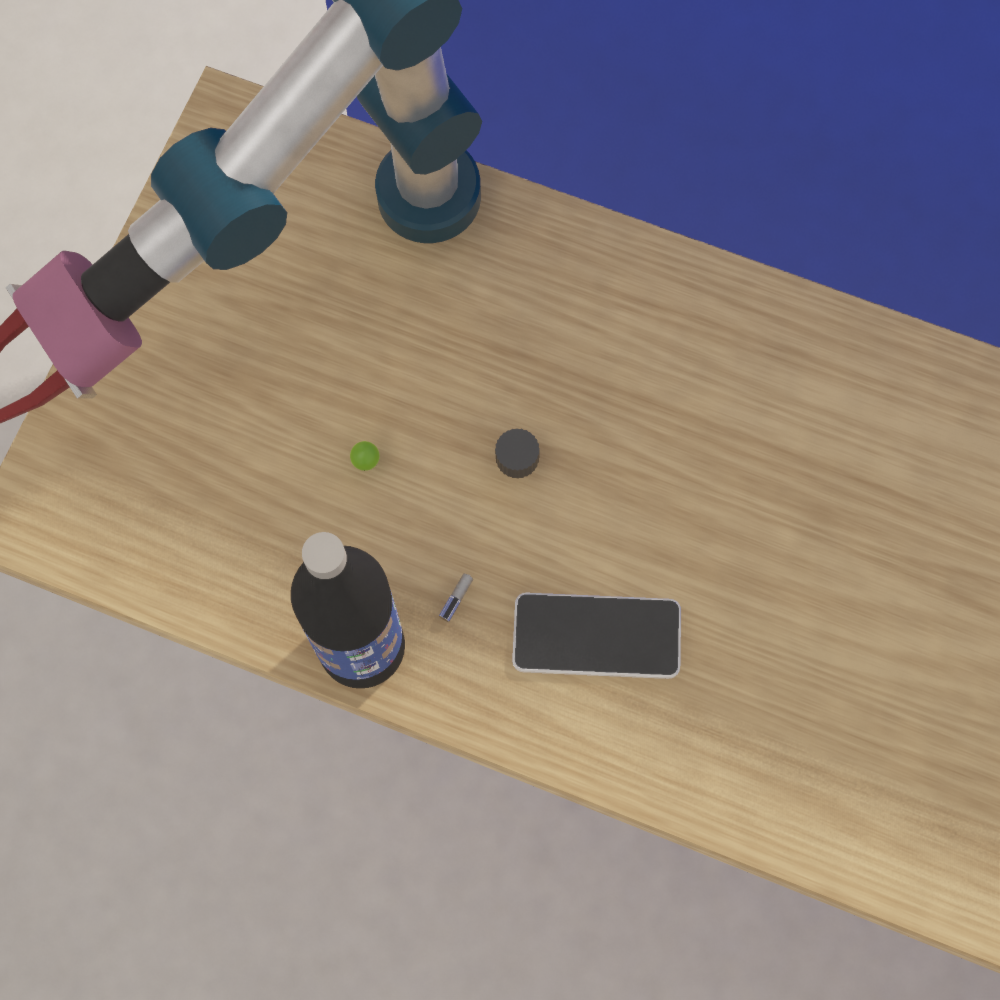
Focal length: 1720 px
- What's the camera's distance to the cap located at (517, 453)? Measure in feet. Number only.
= 5.0
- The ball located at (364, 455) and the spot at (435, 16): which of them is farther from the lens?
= ball located at (364, 455)
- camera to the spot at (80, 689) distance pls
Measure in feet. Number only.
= 8.0
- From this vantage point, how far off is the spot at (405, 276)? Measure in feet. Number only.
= 5.3
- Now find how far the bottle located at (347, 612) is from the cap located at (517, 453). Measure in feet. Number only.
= 1.0
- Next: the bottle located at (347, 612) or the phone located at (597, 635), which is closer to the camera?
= bottle
